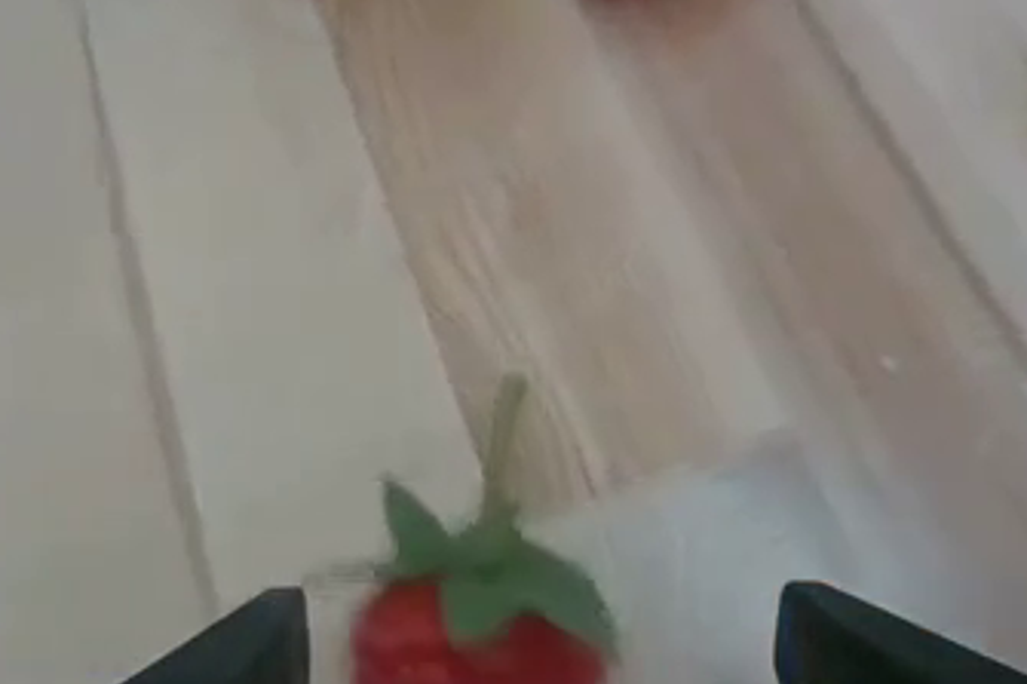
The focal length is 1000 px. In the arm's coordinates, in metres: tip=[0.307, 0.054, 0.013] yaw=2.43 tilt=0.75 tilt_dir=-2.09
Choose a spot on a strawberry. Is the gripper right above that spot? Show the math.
Strawberry: at (479, 673)
Going straight down, the gripper lands at: (550, 619)
Error right in the picture ≈ -0.008 m
Error up in the picture ≈ -0.007 m
Picture right, in the arm's axes = (cos(yaw), sin(yaw)) = (cos(2.43), sin(2.43)) = (-0.757, 0.653)
Picture up, in the arm's axes = (-sin(yaw), cos(yaw)) = (-0.653, -0.757)
Move = error right · picture right + error up · picture up = -0.008 · (-0.757, 0.653) + (-0.007) · (-0.653, -0.757) = (0.011, 0.000) m
New position = tip + move = (0.307, 0.054) + (0.011, 0.000) = (0.318, 0.054) m
Distance to move = √(0.011² + 0.000²) = 0.011 m
Lined up (within 0.02 m)? 0.011 < 0.02, so yes
